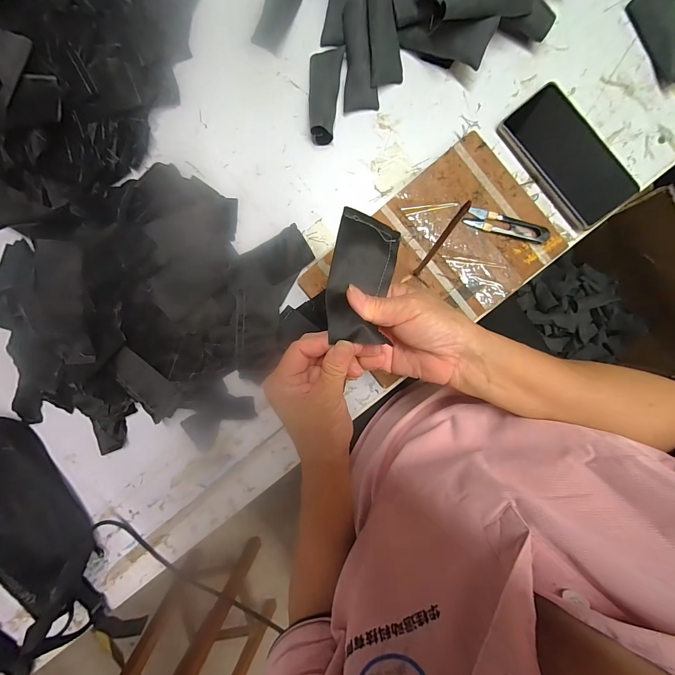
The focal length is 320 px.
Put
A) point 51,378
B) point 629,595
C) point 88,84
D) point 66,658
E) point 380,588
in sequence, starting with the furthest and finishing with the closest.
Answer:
1. point 66,658
2. point 51,378
3. point 88,84
4. point 380,588
5. point 629,595

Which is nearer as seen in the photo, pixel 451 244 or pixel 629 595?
pixel 629 595

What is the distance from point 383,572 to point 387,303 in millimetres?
196

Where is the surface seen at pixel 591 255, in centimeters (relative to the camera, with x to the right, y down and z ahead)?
(66.1, -21.4, 83.7)

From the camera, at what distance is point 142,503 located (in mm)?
461

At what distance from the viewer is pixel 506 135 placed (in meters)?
0.379

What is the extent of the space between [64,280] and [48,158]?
0.499ft

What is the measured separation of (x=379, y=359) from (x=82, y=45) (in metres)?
0.491

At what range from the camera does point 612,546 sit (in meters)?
0.175

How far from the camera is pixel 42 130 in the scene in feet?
1.220

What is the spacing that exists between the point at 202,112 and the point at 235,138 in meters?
0.055

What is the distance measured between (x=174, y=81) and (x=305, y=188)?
21.7 cm

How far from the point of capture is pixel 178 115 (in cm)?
42.0

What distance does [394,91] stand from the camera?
391mm

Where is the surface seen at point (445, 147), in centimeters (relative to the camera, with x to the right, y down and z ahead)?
(13.0, -22.9, 38.9)

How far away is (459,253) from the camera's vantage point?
0.387 m

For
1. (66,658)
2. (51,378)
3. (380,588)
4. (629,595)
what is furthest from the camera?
(66,658)

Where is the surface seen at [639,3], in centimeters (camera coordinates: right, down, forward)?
(32.7, -36.2, 34.9)

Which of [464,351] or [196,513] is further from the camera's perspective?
[196,513]

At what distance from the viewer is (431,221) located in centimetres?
38.7

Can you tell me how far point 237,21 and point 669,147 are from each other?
53.3cm

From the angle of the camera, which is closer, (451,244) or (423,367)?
(423,367)

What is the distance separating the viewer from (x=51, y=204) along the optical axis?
42.3 cm
